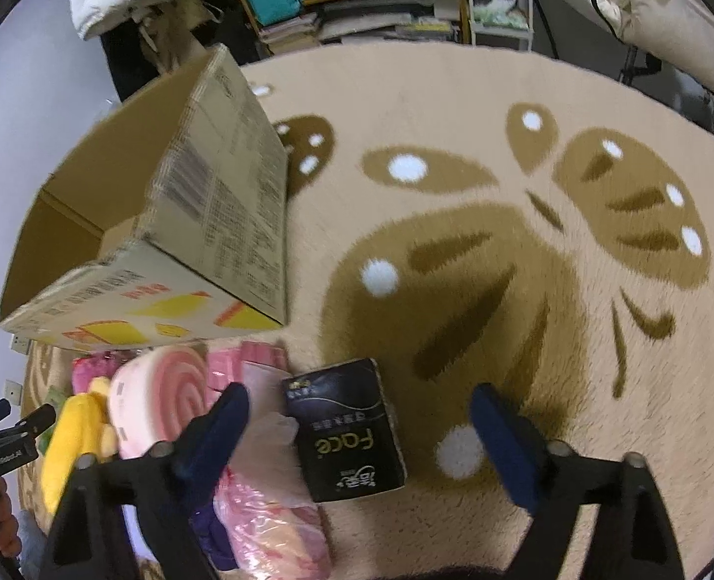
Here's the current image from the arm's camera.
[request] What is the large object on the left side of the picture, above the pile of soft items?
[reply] It is a cardboard box with printing on its sides.
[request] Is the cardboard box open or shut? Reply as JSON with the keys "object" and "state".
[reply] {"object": "cardboard box", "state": "open"}
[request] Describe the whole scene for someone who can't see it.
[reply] A gripper with two dark fingers reaches over a beige surface decorated with brown shapes and white spots. On the left are a cardboard box and a cluster of colourful things, including a yellow plush, a pink swirl-patterned item and a black pack with yellow lettering. Shelves and other clutter can be seen in the background.
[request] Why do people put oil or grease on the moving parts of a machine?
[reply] It reduces friction, so the parts move smoothly and wear out more slowly.
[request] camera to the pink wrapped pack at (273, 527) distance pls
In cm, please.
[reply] 10.8 cm
